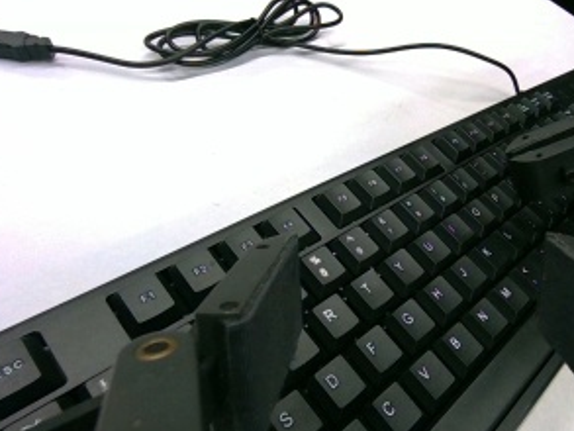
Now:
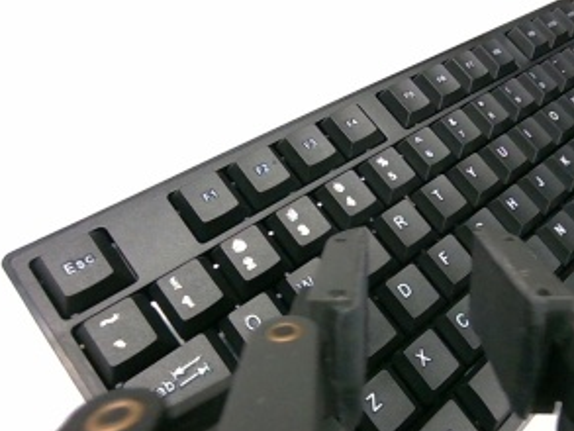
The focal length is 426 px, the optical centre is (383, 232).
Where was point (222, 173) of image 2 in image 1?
[161, 275]
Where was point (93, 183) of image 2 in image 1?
[35, 286]
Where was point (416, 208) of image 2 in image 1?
[345, 302]
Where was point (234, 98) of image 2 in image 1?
[182, 203]
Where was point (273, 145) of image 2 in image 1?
[212, 248]
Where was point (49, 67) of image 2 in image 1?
[7, 179]
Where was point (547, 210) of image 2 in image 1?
[471, 298]
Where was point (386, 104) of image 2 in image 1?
[322, 207]
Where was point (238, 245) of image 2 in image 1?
hidden
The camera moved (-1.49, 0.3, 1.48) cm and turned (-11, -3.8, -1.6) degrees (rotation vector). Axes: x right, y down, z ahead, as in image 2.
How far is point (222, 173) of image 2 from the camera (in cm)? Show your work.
In image 1: (161, 275)
Lens distortion: small
Without the rotation = (161, 275) rotated by (11, 3.8, 1.6) degrees = (196, 187)
Shift in x = 196 − 222 = -26 px
Pixels from centre = 196 − 383 = -187 px
Depth = (focal length × move right − pixels from centre × move ahead) / shift = (426 × (-1.49) − (-187) × 1.48) / (-26) = (-634.74 − (-276.76)) / (-26) = -357.98 / (-26) = 13.8 cm
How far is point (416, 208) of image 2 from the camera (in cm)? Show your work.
In image 1: (345, 302)
Lens distortion: small
Without the rotation = (345, 302) rotated by (11, 3.8, 1.6) degrees = (373, 219)
Shift in x = 373 − 416 = -43 px
Pixels from centre = 373 − 383 = -10 px
Depth = (focal length × move right − pixels from centre × move ahead) / shift = (426 × (-1.49) − (-10) × 1.48) / (-43) = (-634.74 − (-14.8)) / (-43) = -619.94 / (-43) = 14.4 cm
